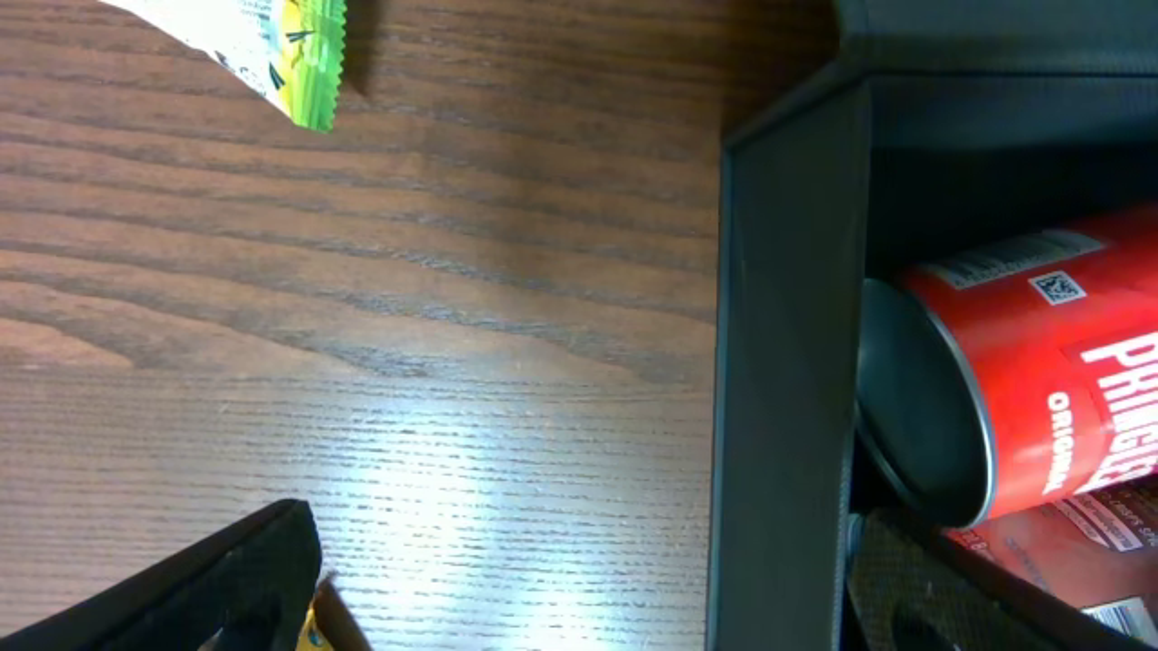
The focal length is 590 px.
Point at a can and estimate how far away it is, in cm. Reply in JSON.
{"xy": [1006, 364], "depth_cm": 12.5}
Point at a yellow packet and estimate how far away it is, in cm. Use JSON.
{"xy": [275, 38], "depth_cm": 14.3}
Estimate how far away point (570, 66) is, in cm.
17.6
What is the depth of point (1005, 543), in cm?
14.8
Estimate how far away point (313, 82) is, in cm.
15.2
